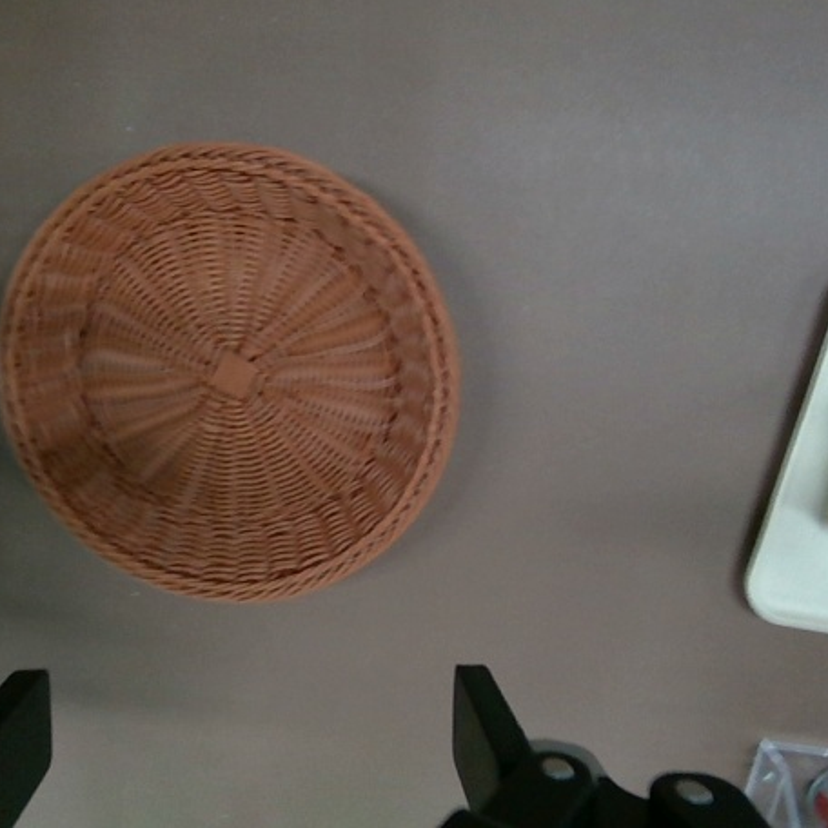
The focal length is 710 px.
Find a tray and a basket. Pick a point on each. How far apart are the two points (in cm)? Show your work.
Tray: at (818, 574), depth: about 49.8 cm
Basket: at (229, 351), depth: about 47.7 cm
Difference in the image plane: about 44.3 cm
Depth difference = 49.8 - 47.7 = 2.1 cm
Straight-line distance = sqrt(difference in the image plane^2 + depth difference^2) = sqrt(44.3^2 + 2.1^2) = 44.3 cm
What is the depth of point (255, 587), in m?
0.459
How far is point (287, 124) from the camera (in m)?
0.457
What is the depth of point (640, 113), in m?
0.444
